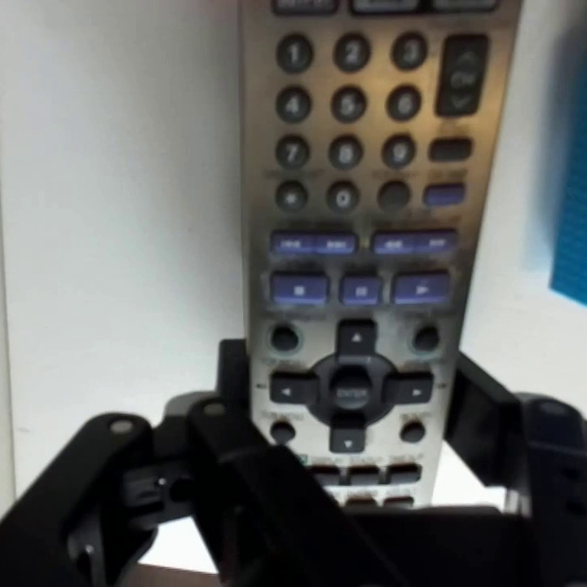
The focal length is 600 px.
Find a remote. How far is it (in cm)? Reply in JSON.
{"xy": [374, 74], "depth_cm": 10.5}
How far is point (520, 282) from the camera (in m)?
0.168
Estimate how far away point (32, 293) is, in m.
0.178
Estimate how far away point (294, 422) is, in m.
0.142
